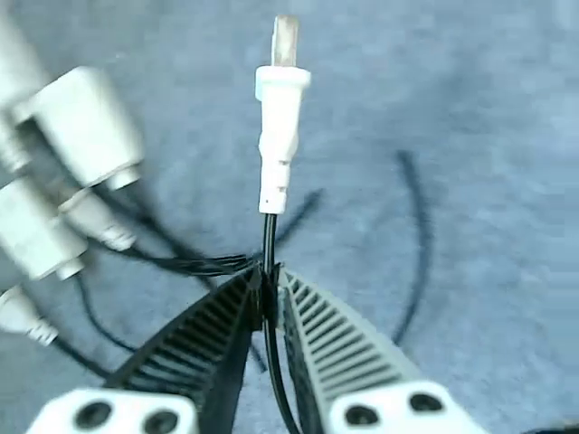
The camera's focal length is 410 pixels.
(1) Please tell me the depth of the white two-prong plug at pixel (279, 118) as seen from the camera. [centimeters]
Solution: That's 11.8 centimeters.
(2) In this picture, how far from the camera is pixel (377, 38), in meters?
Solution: The camera is 0.183 meters from pixel (377, 38).
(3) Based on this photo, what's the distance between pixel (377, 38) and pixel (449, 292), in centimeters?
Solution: About 13.6 centimeters.
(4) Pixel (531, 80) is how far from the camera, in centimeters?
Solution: The depth is 18.4 centimeters.
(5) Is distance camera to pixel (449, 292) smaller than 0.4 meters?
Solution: Yes
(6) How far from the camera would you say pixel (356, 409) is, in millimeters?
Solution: About 73 millimeters from the camera.
